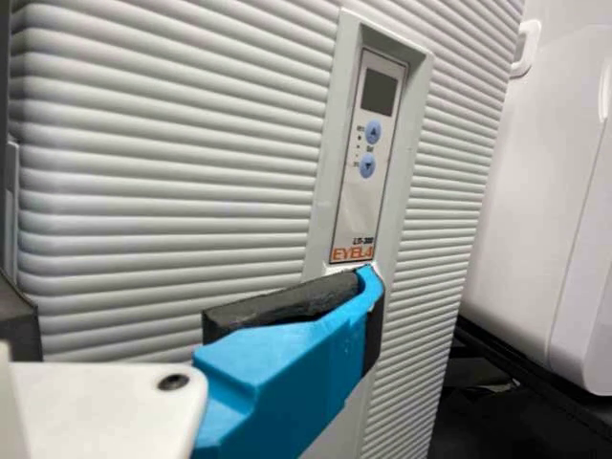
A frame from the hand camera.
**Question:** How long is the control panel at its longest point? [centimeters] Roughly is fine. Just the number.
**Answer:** 12

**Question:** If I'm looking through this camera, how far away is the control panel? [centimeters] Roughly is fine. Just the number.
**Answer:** 24

